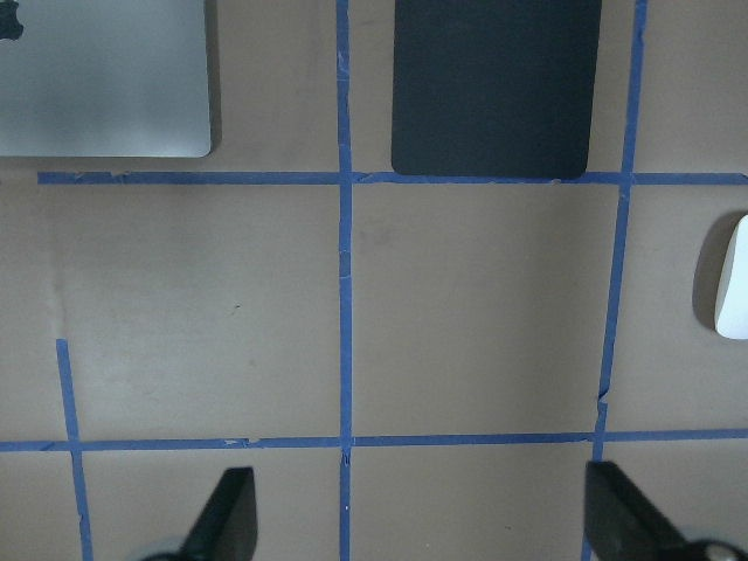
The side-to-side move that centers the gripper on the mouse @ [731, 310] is 12 in to the right.
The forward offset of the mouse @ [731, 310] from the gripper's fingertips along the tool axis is 12 in.
